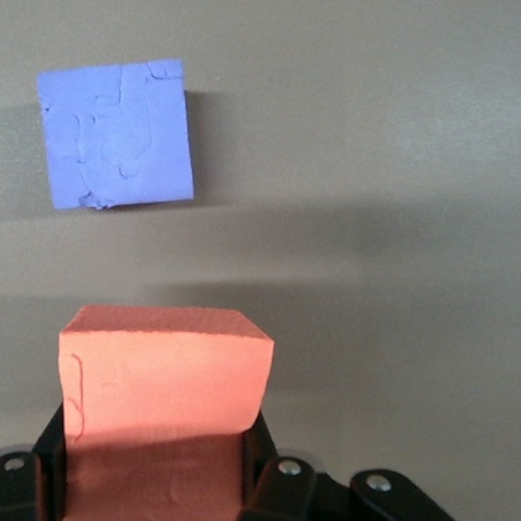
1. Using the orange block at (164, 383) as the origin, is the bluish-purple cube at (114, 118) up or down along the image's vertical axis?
Up.
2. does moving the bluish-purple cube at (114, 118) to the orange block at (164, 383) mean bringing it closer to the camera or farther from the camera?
Closer.
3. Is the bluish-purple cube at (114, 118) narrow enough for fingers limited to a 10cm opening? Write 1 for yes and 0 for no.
1
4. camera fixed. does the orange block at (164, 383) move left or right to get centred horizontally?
Right.
